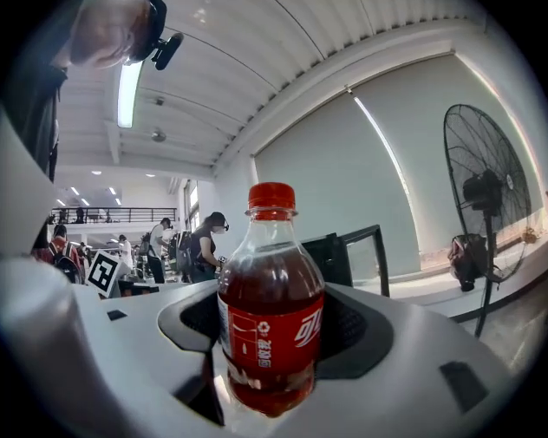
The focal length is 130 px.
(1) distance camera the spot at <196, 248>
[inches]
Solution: Around 49.2 in.
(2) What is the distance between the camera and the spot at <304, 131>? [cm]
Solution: Around 148.0 cm.
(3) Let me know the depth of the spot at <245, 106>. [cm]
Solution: Around 148.5 cm.
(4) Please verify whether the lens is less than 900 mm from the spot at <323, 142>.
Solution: No.
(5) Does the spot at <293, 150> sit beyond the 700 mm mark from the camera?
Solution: Yes.
